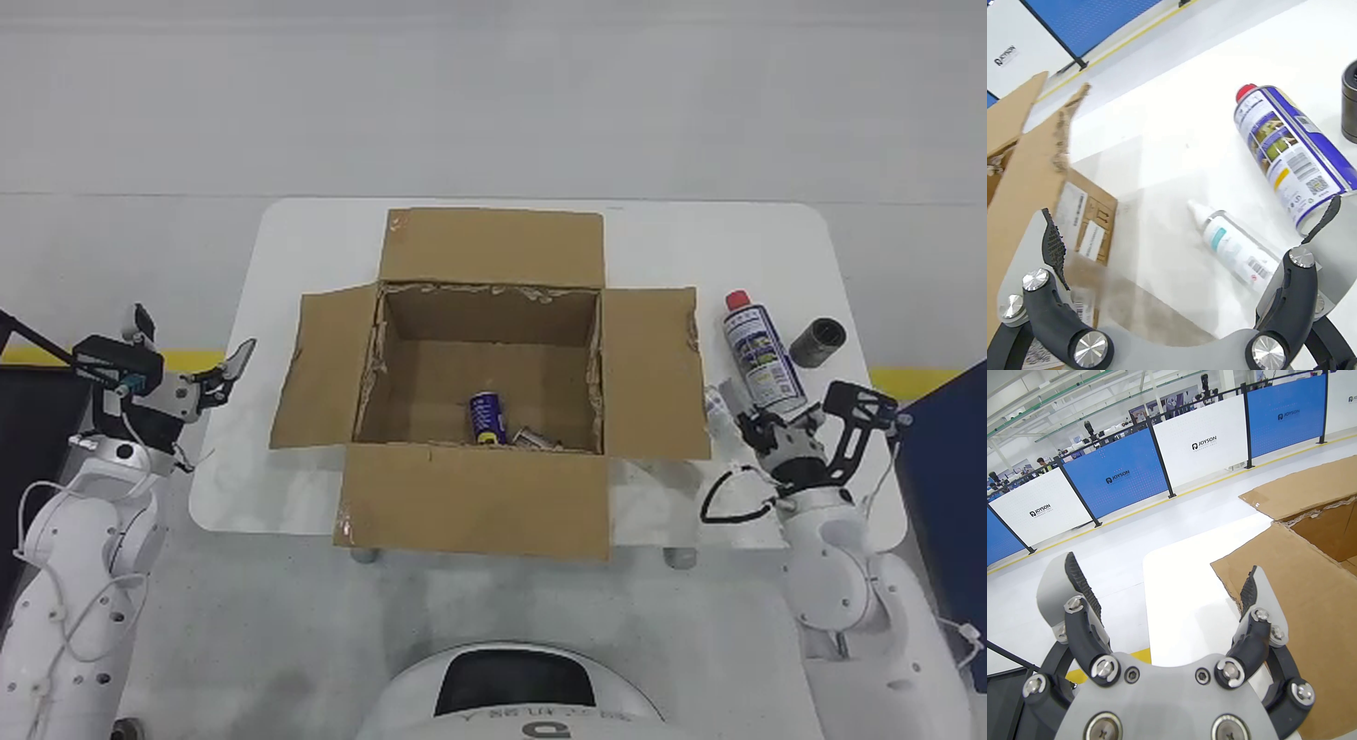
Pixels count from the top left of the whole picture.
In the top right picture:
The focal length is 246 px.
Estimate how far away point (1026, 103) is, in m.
0.30
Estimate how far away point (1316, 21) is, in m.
0.36
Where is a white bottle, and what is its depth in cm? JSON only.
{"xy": [1232, 242], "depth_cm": 22.0}
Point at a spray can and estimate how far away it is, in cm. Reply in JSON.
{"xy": [1301, 153], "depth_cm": 20.2}
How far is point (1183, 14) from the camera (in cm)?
237.1
